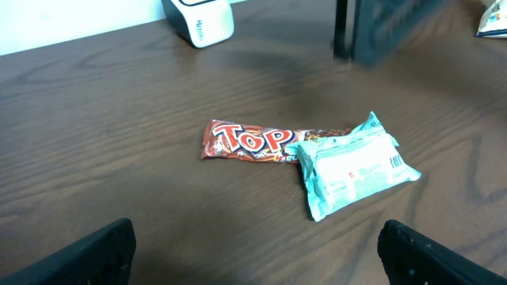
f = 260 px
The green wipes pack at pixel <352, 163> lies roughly 0.177 m from the fingertips.
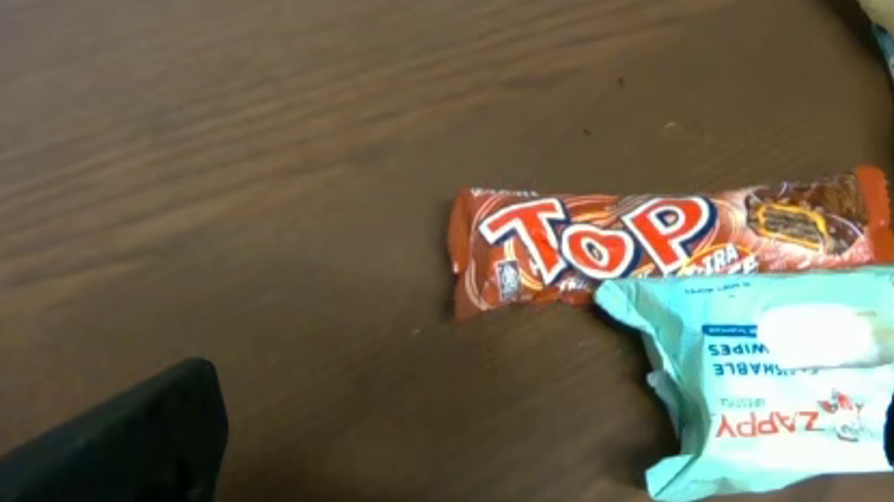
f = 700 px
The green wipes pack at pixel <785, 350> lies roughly 0.137 m from the fingertips.
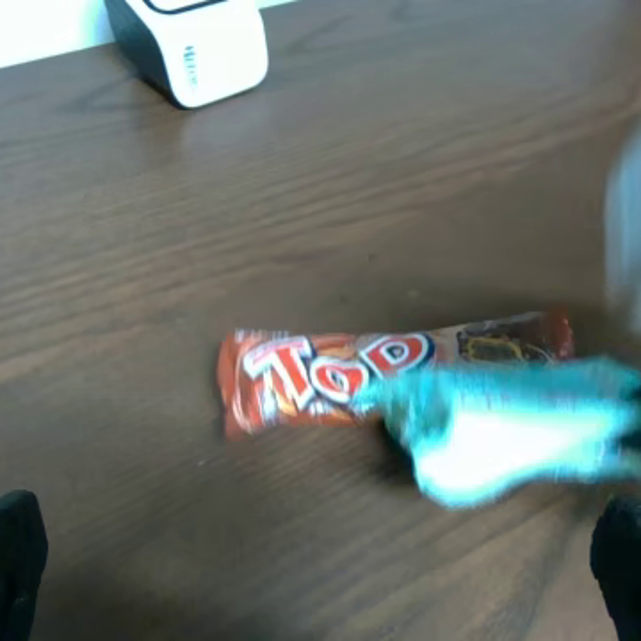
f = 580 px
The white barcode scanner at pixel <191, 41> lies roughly 0.402 m from the fingertips.
